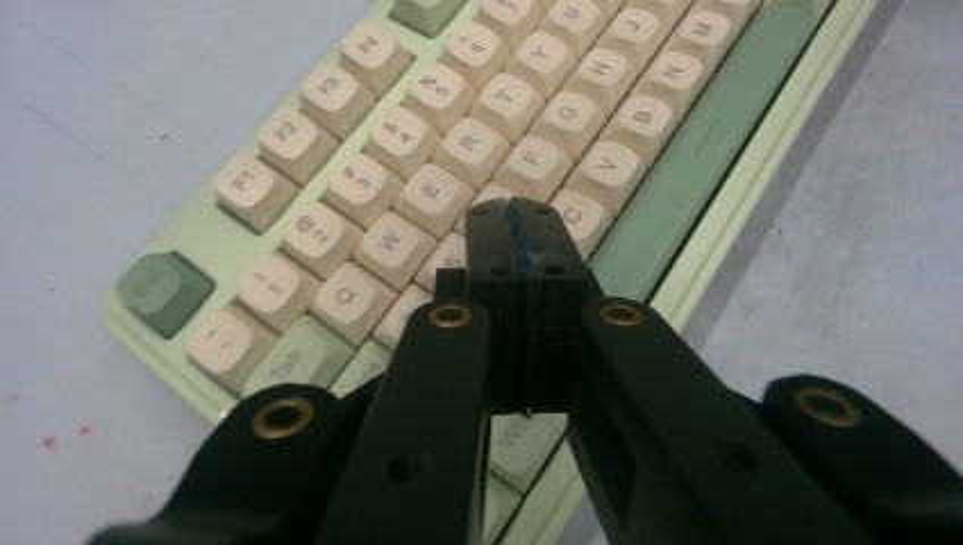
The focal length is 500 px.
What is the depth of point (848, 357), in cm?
13.9
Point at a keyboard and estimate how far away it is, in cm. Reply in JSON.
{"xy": [614, 107], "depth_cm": 14.8}
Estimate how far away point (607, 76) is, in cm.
14.7
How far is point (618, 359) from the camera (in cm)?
6.8
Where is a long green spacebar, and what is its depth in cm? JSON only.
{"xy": [630, 262], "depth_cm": 12.8}
